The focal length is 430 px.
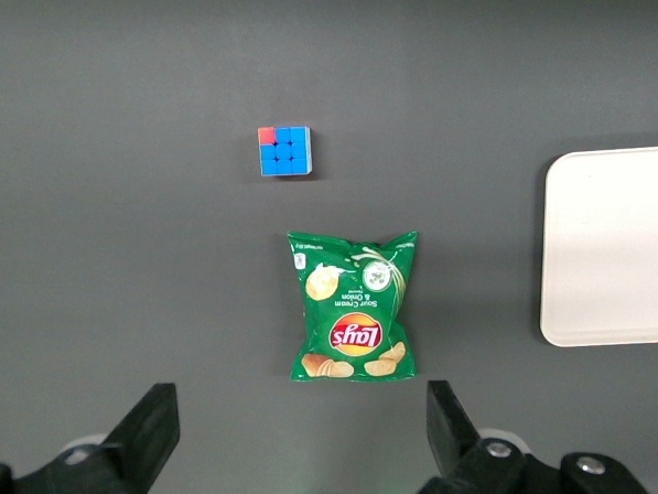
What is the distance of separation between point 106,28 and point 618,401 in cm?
85.2

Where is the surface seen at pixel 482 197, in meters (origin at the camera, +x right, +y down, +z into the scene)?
(0.199, -0.064, 0.553)

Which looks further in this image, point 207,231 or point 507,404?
point 507,404

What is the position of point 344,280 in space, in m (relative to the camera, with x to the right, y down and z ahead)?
(0.019, 0.041, 0.530)

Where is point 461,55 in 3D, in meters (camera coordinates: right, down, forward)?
(0.161, -0.233, 0.518)

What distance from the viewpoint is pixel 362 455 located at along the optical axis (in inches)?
25.07

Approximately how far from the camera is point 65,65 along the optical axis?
52.8 centimetres

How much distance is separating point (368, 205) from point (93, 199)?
1.196 ft

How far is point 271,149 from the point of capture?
0.496m

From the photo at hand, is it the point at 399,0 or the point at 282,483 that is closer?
the point at 399,0

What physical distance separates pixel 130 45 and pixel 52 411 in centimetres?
53.2

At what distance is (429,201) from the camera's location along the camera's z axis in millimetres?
556

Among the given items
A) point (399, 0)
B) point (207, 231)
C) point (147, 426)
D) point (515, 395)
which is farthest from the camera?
point (515, 395)

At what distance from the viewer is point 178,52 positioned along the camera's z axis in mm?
523

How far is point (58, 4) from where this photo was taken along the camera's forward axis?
20.19 inches

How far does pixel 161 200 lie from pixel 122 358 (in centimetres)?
24.0

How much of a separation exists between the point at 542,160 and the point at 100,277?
23.91 inches

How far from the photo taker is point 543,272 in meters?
0.568

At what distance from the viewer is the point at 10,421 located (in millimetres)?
640

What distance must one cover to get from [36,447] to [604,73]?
94.7 centimetres

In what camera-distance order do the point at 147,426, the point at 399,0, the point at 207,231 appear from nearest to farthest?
the point at 147,426, the point at 399,0, the point at 207,231

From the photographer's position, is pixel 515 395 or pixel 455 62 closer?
pixel 455 62

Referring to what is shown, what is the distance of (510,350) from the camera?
0.599 m
